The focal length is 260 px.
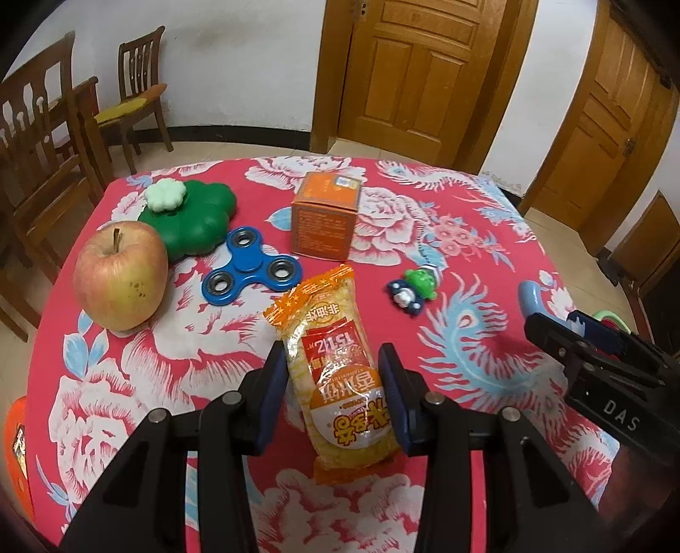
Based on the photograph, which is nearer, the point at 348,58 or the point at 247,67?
the point at 247,67

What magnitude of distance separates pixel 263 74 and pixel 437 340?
5.021 feet

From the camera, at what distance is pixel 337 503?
0.336 ft

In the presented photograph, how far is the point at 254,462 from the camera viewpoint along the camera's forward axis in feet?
0.367

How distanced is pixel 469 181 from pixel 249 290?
0.324 meters

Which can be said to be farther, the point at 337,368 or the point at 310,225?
the point at 310,225

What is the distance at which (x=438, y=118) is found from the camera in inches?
49.26

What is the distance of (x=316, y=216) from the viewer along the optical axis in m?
0.168

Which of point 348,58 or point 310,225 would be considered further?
point 348,58

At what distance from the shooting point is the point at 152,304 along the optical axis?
132 millimetres

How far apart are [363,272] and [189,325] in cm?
13.2

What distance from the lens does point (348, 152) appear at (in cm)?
145.1

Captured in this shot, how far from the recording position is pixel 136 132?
1342 millimetres

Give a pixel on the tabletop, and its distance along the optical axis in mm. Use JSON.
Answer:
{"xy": [468, 221], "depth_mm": 257}

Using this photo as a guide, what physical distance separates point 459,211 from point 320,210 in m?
0.183

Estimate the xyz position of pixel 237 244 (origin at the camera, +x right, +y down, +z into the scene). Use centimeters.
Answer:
(-7.7, -2.9, 19.1)

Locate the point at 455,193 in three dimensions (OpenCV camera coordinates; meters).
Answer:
(0.149, -0.110, 0.290)

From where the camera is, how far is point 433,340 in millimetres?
168
